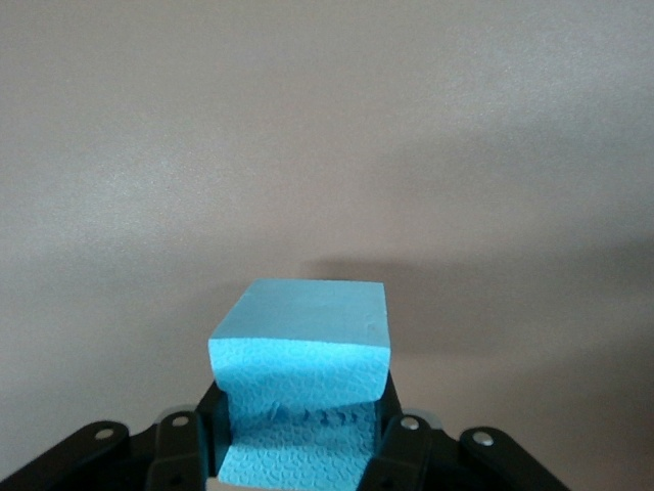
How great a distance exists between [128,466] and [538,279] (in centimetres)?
21.2

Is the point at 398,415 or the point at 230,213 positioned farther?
the point at 230,213

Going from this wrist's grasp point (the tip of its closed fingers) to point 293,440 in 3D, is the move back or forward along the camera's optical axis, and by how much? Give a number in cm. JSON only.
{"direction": "back", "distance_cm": 2.9}

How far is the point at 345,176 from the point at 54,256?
0.180 meters

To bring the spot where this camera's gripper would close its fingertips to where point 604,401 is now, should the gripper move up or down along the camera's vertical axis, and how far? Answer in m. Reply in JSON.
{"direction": "down", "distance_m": 0.028}

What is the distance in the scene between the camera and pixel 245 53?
0.208 meters

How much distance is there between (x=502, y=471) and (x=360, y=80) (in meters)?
0.184

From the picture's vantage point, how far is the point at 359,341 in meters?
0.129

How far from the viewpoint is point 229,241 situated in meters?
0.228

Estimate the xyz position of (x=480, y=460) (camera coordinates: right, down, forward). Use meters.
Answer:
(0.038, 0.053, 0.099)

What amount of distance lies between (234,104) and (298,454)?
0.173 m

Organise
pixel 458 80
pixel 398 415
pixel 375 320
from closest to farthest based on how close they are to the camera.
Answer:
1. pixel 398 415
2. pixel 375 320
3. pixel 458 80

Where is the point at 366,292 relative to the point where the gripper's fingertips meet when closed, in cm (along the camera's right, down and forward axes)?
(2.6, -4.4, 0.8)

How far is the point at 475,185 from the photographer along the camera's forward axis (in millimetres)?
215

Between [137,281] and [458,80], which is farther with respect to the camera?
[137,281]

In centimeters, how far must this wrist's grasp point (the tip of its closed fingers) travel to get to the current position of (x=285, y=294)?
4.5

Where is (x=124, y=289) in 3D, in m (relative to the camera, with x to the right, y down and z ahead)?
(-0.124, 0.024, 0.237)

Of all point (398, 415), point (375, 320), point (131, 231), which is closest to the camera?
point (398, 415)

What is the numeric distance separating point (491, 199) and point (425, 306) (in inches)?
2.74

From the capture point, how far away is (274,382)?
13.1cm

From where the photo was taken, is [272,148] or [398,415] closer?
[398,415]

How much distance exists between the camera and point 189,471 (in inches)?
3.42

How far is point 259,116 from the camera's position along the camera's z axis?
21.4 cm

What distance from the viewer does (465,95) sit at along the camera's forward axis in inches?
8.12

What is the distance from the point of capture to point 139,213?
0.228 m

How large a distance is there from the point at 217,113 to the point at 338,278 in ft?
0.372

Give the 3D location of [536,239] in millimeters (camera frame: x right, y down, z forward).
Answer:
(115, -6, 218)
